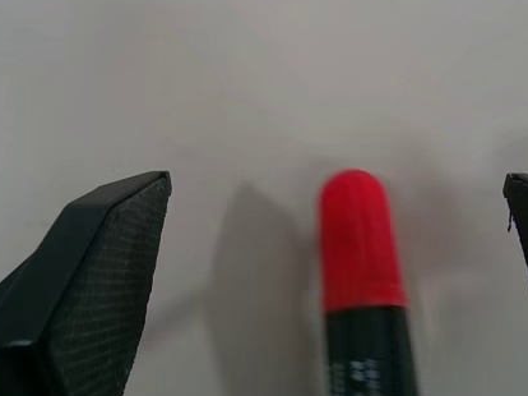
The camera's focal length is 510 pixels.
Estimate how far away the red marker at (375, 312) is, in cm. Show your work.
Physical size ≈ 1.5 cm
Endpoints: (326, 317), (404, 310)
Size in the image = sqrt((404 - 326)^2 + (317 - 310)^2) = 78 px
Depth = focal length * physical size / size in the image = 510 * 1.5 / 78 = 9.8 cm
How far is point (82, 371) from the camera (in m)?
0.063
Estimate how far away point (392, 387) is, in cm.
8.9
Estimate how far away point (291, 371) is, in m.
0.105
